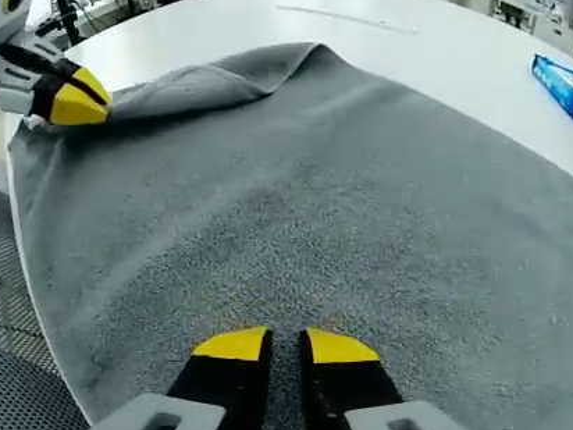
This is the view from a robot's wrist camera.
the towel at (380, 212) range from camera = 163 millimetres
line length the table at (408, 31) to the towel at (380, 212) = 416 millimetres
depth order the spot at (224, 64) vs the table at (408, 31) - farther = the table at (408, 31)
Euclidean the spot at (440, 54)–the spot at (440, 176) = 274 millimetres
